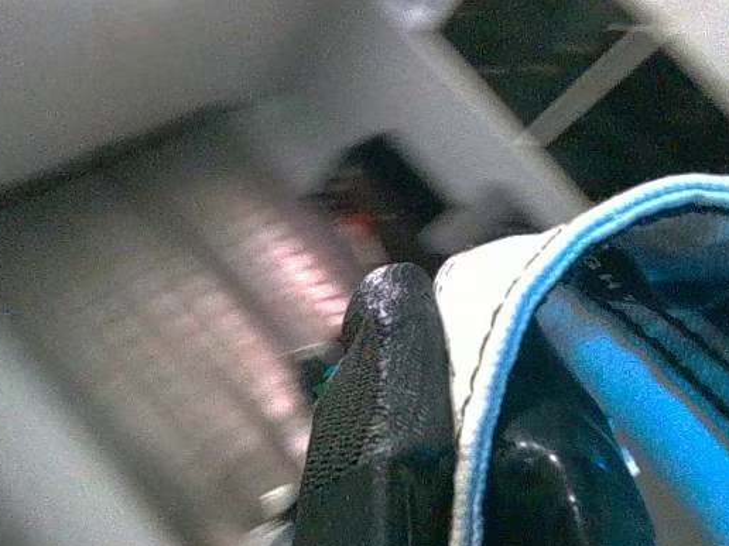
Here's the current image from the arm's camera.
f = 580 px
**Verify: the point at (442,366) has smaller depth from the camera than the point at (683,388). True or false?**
True.

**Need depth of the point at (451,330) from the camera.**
~0.072 m.

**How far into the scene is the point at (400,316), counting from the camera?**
~0.071 m.

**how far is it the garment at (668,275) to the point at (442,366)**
~0.038 m.

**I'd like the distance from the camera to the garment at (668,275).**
~0.080 m.

